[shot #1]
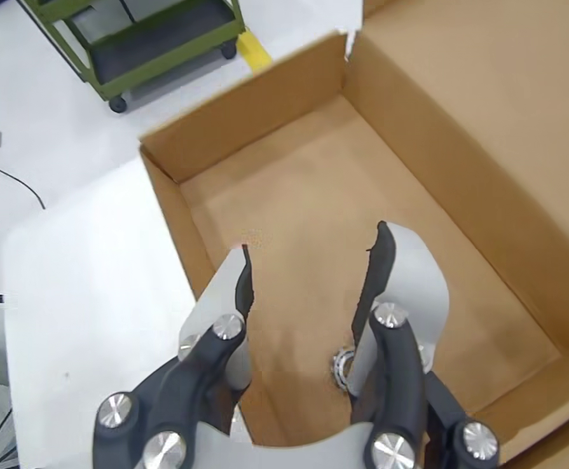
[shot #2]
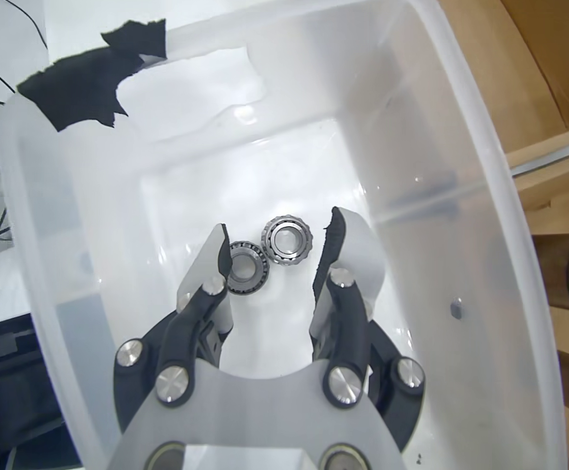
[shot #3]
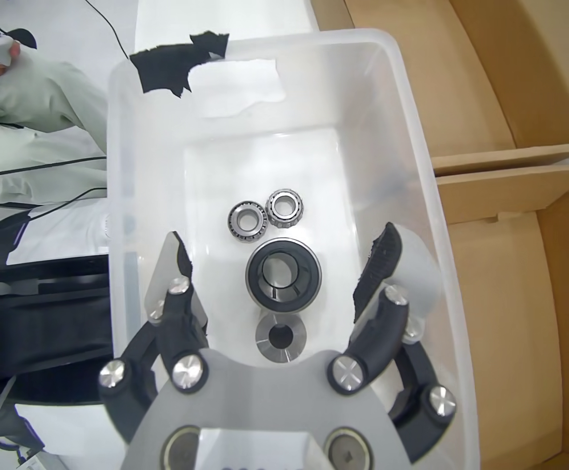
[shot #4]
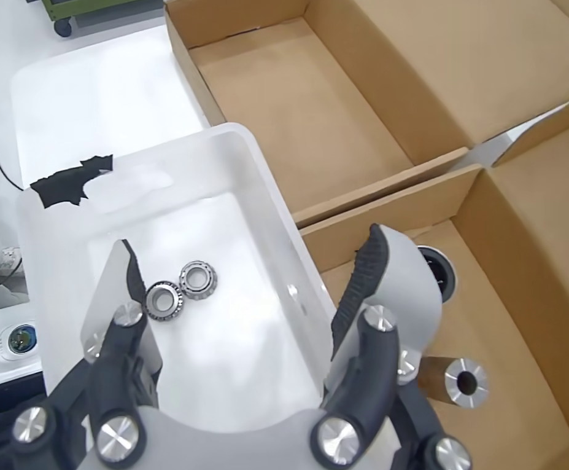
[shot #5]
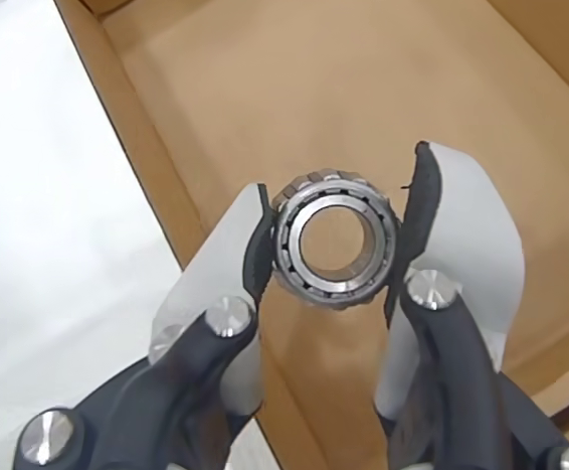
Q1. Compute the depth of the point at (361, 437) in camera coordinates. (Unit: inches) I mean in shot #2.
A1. Around 2.0 inches.

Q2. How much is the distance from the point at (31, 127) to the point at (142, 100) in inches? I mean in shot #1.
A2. Around 23.2 inches.

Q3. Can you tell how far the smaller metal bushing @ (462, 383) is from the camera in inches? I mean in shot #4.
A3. 9.7 inches or so.

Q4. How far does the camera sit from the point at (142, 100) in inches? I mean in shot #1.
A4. I'd say 52.3 inches.

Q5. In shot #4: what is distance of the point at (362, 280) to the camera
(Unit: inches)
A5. The depth is 4.0 inches.

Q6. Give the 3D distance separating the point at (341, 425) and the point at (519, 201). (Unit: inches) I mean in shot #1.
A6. Straight line: 7.6 inches.

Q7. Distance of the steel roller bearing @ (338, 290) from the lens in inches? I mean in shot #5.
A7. The camera is 4.6 inches from the steel roller bearing @ (338, 290).

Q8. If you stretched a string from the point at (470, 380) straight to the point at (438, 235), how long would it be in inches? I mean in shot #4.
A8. It's about 5.9 inches.

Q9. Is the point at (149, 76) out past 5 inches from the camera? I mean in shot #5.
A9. Yes

